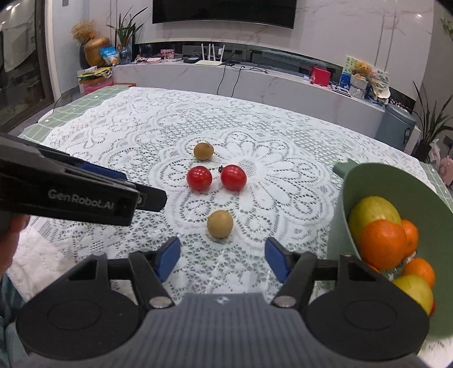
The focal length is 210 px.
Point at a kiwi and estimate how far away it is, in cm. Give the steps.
Position in the image: (203, 151)
Endpoints: (193, 151), (213, 151)
Apparent span = 213 − 193 = 20 px
Real span ≈ 2.9 cm
Depth = focal length × real span ÷ apparent span = 210 × 2.9 ÷ 20 = 30.4 cm
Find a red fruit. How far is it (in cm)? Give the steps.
Position in the image: (198, 177)
Endpoints: (186, 178), (212, 178)
Apparent span = 212 − 186 = 26 px
Real span ≈ 3.0 cm
Depth = focal length × real span ÷ apparent span = 210 × 3.0 ÷ 26 = 24.2 cm
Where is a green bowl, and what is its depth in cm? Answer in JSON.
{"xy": [368, 177], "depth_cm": 18.7}
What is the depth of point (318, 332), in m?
0.040
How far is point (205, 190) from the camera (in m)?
0.258
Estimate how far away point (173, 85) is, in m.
1.598
